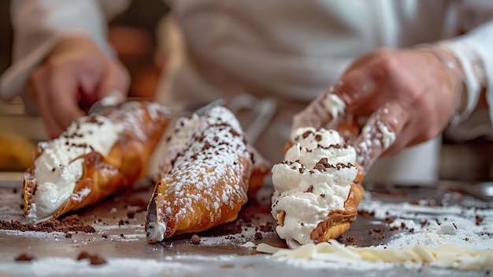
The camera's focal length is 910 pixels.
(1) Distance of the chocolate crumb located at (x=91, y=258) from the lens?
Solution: I'd estimate 51.1 centimeters.
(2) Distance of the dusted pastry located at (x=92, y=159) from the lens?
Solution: I'd estimate 65.7 centimeters.
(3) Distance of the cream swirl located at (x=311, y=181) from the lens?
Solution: I'd estimate 56.6 centimeters.
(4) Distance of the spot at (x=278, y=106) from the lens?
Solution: I'd estimate 85.9 centimeters.
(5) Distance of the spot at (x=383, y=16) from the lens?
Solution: I'd estimate 83.1 centimeters.
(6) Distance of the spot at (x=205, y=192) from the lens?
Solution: I'd estimate 57.8 centimeters.
